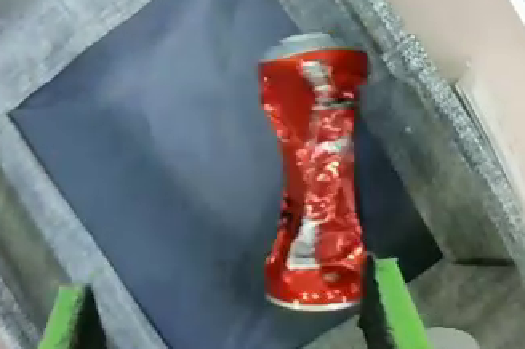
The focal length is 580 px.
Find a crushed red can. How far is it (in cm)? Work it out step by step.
Location: (312, 76)
Opposite edges: (313, 34), (313, 309)
Size in pixels = 309 - 34 = 275 px
Physical size: about 12.4 cm
Depth = focal length * physical size / size in pixels = 580 * 12.4 / 275 = 26.2 cm
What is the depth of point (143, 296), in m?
0.319
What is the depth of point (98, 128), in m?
0.316
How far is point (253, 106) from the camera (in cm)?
30.1
